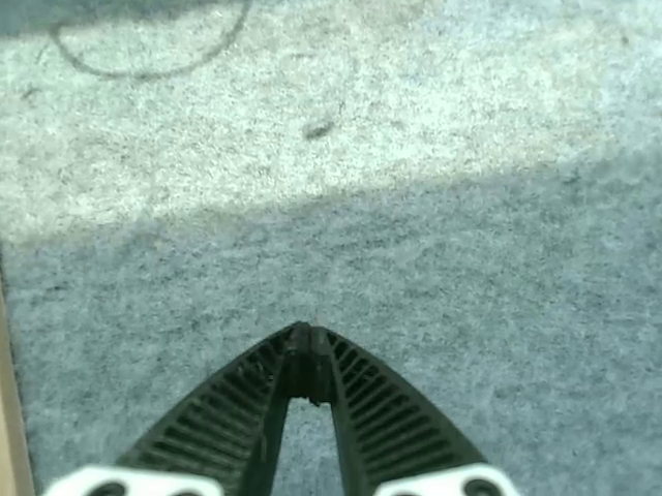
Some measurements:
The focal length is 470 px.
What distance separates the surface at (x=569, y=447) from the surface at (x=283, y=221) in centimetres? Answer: 12.8 cm
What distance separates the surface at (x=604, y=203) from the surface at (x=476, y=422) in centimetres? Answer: 9.9 cm
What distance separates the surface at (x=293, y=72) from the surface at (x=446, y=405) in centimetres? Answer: 14.7 cm
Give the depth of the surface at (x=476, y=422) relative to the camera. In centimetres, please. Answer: 16.1 cm
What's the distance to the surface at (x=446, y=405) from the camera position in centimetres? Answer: 16.2 cm
